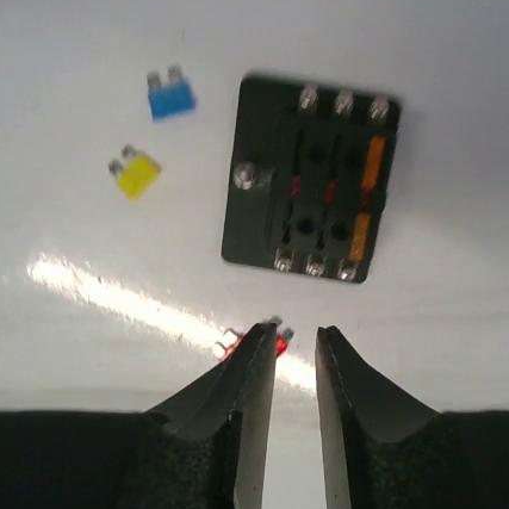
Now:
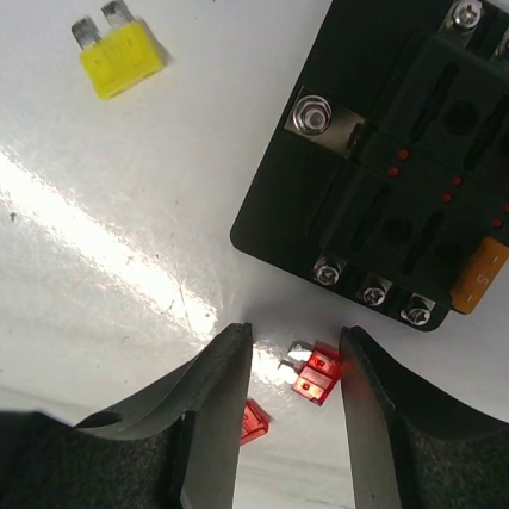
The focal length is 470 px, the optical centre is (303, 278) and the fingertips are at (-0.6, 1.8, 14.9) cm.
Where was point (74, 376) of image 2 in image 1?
[153, 372]
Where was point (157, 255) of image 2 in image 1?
[185, 280]
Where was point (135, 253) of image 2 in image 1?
[171, 282]
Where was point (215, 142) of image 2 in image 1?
[198, 204]
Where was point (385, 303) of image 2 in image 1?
[326, 271]
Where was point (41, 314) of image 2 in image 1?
[126, 336]
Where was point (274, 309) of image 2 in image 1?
[262, 294]
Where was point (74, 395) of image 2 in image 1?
[155, 385]
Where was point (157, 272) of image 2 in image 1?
[188, 290]
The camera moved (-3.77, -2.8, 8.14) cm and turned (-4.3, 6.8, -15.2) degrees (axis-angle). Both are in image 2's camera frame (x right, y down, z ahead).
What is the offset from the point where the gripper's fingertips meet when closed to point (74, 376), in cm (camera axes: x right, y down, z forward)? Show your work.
Match in image 1: (153, 372)
Lens distortion: small
Without the rotation = (153, 372) rotated by (4.3, -6.8, 15.2) degrees = (75, 288)
Disparity in y = 288 - 376 = -88 px
Pixels from centre = 288 - 278 = 10 px
Depth = (focal length * move down - pixels from centre * move ahead) / disparity = (470 * (-2.8) - 10 * 8.14) / (-88) = (-1316 - 81.4) / (-88) = -1397.4 / (-88) = 15.9 cm
Right of the camera = (x - centre x) * depth / focal length = (74 - 303) * 15.9 / 470 = -7.7 cm
Down from the camera = (y - centre y) * depth / focal length = (376 - 278) * 15.9 / 470 = 3.3 cm
Offset = (right, down, depth) - fingertips = (-7.7, 3.3, 15.9) - (-0.6, 1.8, 14.9) = (-7.1, 1.5, 1.0) cm
Between the fingers? no
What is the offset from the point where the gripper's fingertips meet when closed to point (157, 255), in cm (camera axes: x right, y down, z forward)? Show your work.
Match in image 1: (185, 280)
Lens distortion: small
Without the rotation = (185, 280) rotated by (4.3, -6.8, 15.2) degrees = (132, 204)
Disparity in y = 204 - 255 = -51 px
Pixels from centre = 204 - 278 = -74 px
Depth = (focal length * move down - pixels from centre * move ahead) / disparity = (470 * (-2.8) - (-74) * 8.14) / (-51) = (-1316 - (-602.36)) / (-51) = -713.64 / (-51) = 14.0 cm
Right of the camera = (x - centre x) * depth / focal length = (157 - 303) * 14.0 / 470 = -4.3 cm
Down from the camera = (y - centre y) * depth / focal length = (255 - 278) * 14.0 / 470 = -0.7 cm
Offset = (right, down, depth) - fingertips = (-4.3, -0.7, 14.0) - (-0.6, 1.8, 14.9) = (-3.7, -2.5, -0.9) cm
Between the fingers? no
